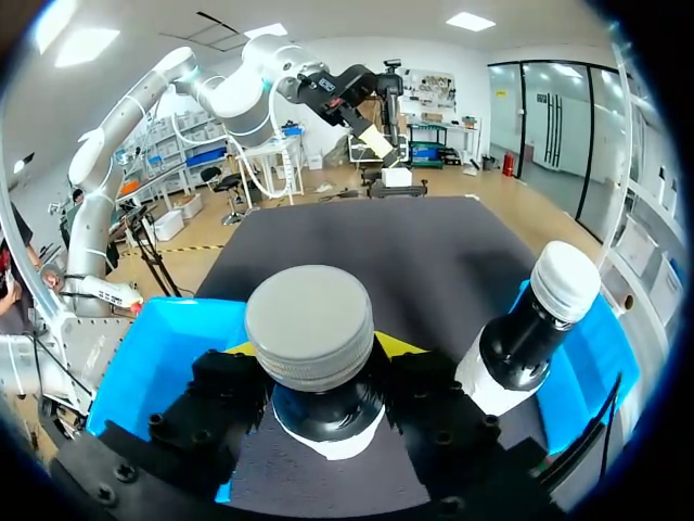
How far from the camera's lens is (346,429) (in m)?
0.080

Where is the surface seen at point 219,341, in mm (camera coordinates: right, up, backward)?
(-154, -117, -265)

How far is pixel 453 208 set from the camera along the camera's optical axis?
53.8cm

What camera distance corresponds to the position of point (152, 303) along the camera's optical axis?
0.786 feet

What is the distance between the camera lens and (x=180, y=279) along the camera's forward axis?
1.600 metres

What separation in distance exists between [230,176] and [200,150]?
6.621 feet

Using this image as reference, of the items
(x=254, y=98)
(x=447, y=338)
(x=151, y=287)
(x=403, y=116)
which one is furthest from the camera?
(x=403, y=116)

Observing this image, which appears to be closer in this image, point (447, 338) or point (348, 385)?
point (348, 385)

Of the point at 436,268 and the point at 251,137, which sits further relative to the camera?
the point at 251,137

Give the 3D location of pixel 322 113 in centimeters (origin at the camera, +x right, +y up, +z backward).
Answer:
(-1.7, 20.0, -28.3)

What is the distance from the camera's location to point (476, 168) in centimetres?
320.3

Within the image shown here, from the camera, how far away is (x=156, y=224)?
6.976ft

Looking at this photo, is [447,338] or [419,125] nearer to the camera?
[447,338]

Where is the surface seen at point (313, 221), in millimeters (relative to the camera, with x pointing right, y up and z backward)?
(-48, 75, -532)

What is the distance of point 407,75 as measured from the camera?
303.1 cm

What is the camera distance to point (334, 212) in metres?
0.564

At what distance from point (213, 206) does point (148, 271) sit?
138.9cm

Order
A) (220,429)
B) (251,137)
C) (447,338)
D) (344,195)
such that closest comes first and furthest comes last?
(220,429) → (447,338) → (251,137) → (344,195)

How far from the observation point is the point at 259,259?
1.390 ft

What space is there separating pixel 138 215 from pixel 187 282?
854mm

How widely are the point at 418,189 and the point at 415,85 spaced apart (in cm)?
257.8

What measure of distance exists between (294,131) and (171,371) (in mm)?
3149

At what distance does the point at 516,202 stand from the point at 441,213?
2.803m
